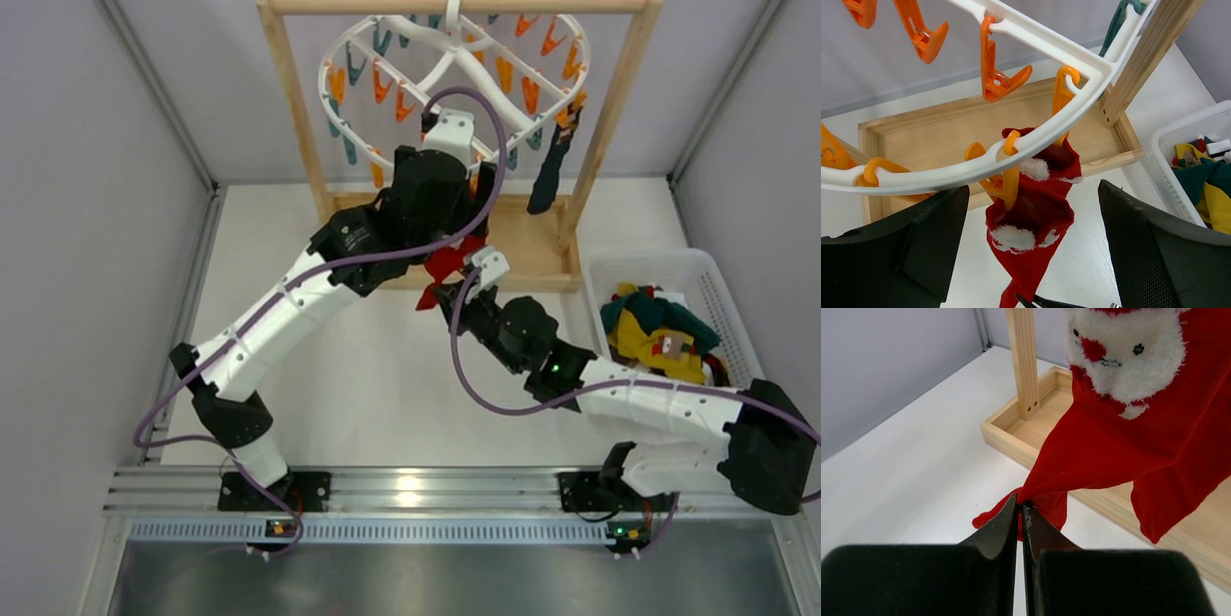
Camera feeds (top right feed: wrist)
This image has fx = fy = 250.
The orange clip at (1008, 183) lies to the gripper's left.
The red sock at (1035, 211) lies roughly 3.4 cm from the fingertips.
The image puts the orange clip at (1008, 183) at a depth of 14.0 cm.
